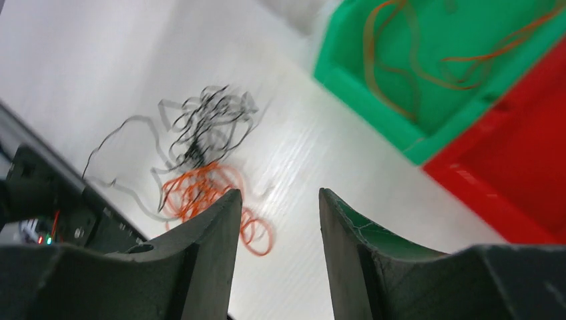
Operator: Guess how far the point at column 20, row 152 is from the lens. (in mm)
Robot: 445 mm
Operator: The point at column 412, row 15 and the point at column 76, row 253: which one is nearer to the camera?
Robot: the point at column 76, row 253
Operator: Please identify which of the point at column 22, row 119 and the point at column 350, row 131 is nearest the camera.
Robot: the point at column 350, row 131
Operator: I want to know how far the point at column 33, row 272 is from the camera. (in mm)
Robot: 32 mm
